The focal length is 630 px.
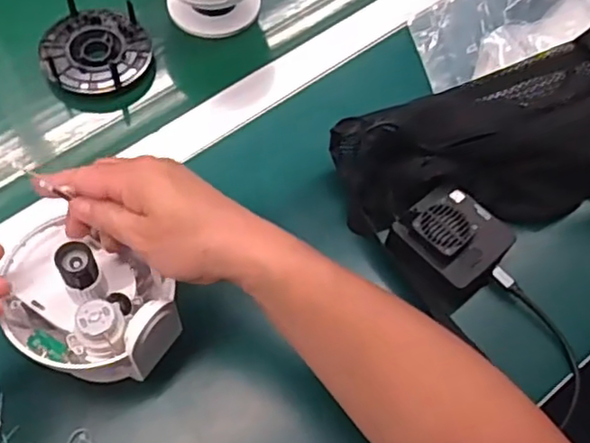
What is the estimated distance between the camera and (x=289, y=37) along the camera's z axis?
70.8 centimetres

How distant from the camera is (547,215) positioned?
0.55m

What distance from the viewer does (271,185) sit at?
0.55 meters

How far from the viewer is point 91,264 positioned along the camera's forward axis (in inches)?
15.61

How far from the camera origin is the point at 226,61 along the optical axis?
70.7cm

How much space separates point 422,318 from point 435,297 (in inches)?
4.53

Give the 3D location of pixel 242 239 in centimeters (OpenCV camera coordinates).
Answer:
(-3.1, 1.1, 36.5)

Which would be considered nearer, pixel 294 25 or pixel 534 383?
pixel 534 383

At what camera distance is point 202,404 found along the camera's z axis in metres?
0.45

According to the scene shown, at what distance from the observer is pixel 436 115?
505mm

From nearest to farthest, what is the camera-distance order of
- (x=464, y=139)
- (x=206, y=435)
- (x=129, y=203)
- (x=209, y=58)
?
(x=129, y=203) < (x=206, y=435) < (x=464, y=139) < (x=209, y=58)

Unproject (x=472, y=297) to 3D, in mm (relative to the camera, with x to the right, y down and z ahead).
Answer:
(141, 62, 504)

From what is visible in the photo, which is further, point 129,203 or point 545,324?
point 545,324

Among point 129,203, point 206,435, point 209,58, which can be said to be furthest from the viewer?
point 209,58

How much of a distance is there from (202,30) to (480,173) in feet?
1.01

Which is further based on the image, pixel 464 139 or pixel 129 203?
pixel 464 139

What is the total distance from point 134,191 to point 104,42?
28.6 centimetres

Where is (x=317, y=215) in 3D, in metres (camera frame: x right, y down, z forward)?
(0.018, -0.004, 0.537)

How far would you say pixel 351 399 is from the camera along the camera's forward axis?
1.286 feet

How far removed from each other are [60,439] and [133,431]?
5.1 centimetres

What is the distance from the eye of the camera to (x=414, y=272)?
50.6 cm

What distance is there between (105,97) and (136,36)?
0.07 meters

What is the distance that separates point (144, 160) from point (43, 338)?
14.0 centimetres
